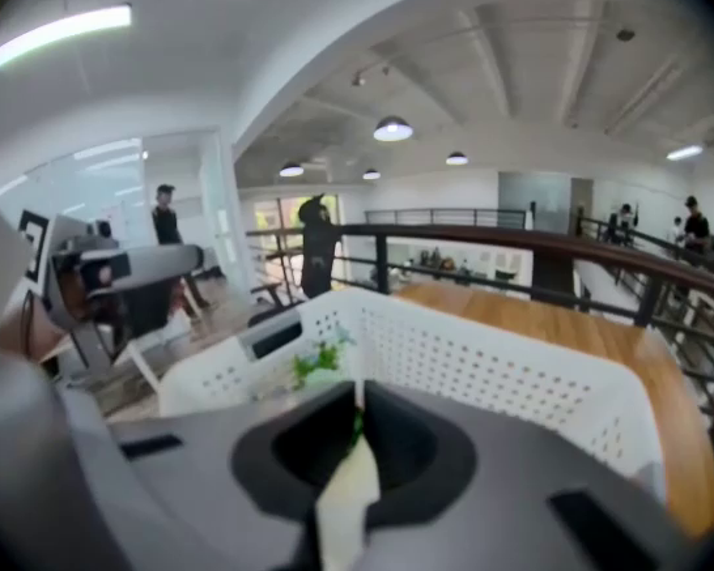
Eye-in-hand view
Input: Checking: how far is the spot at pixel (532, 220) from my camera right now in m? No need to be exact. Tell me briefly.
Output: The spot at pixel (532, 220) lies at roughly 3.7 meters from the camera.
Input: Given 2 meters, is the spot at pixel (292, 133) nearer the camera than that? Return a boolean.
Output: false
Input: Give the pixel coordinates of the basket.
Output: (510, 369)
